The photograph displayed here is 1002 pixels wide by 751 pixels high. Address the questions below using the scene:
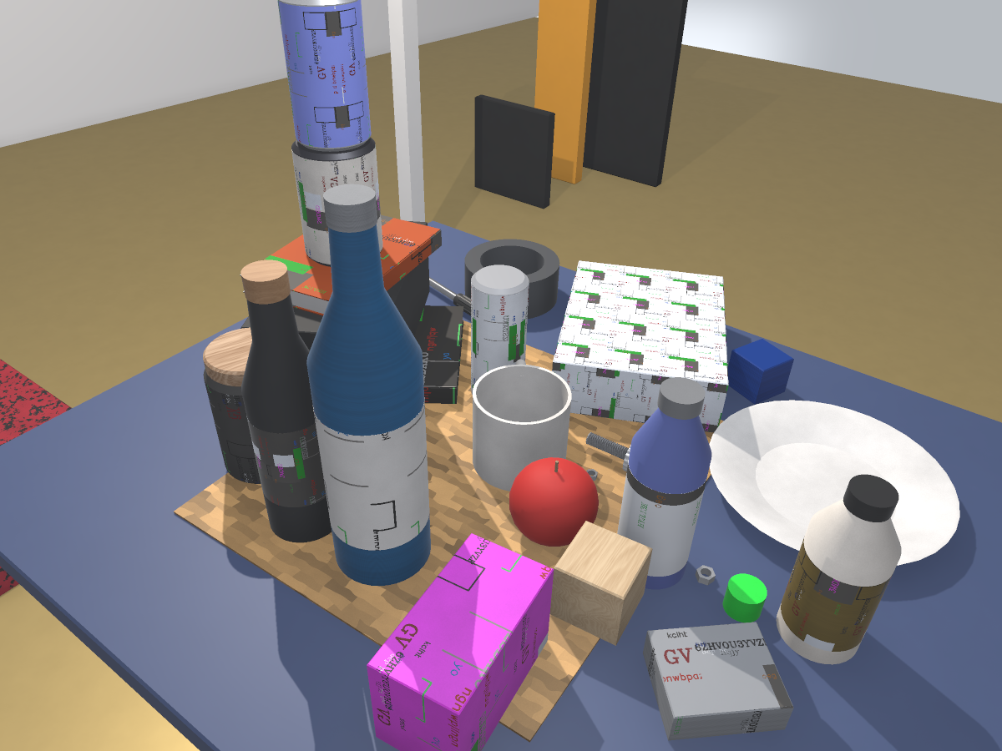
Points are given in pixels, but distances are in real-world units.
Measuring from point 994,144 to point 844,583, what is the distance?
3974 mm

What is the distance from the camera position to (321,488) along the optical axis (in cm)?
62.2

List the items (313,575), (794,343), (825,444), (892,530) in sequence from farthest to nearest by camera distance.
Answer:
(794,343) → (825,444) → (313,575) → (892,530)

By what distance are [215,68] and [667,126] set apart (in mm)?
2327

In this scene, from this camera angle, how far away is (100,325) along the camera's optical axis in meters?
2.322

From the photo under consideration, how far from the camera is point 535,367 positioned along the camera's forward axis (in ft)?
2.352

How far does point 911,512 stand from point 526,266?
507mm

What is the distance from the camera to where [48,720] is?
1343mm

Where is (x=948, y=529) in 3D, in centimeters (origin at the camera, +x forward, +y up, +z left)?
(64.8, -12.4, -36.1)

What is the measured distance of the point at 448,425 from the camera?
768 millimetres

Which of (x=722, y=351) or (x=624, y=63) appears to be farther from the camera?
(x=624, y=63)

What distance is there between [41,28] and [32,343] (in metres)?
1.865

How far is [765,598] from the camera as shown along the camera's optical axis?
586 millimetres

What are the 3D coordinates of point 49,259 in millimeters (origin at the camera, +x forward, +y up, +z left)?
(2635, 382, 1481)

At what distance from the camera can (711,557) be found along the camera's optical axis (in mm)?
644

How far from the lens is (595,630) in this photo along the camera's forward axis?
575 millimetres

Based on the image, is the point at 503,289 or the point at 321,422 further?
the point at 503,289
